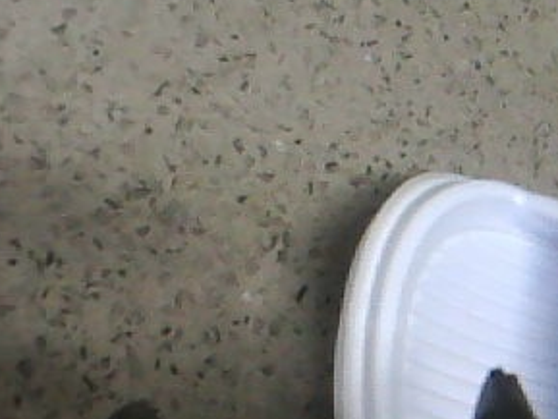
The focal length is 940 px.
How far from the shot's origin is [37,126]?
0.582 ft

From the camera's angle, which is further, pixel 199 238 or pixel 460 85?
pixel 460 85

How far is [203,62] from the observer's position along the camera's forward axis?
19.4cm

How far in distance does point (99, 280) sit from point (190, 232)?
0.020m

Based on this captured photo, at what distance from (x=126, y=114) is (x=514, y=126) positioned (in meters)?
0.091

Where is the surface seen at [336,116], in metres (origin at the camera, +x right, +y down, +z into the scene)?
(0.012, -0.020, 0.202)

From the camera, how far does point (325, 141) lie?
199 mm

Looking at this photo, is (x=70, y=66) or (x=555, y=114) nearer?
(x=70, y=66)

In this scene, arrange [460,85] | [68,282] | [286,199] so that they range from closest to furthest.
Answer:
[68,282] → [286,199] → [460,85]

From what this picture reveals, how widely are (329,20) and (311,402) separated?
0.082 meters

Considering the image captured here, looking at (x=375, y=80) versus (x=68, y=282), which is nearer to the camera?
(x=68, y=282)

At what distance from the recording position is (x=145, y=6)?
192 mm

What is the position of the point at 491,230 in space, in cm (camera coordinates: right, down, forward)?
(4.1, 0.4, 18.1)

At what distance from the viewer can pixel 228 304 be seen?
7.17 inches

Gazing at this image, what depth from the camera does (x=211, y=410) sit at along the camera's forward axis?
17.5 cm

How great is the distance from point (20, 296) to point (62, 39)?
50mm

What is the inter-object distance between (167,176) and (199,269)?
0.062 feet

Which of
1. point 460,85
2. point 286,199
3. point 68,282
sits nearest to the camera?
point 68,282

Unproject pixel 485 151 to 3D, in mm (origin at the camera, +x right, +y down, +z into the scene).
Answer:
(47, -13, 214)

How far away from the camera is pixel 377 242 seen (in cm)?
17.0

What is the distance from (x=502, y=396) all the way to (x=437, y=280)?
0.058m

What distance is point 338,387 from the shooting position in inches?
6.55

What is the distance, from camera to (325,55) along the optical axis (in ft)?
0.672
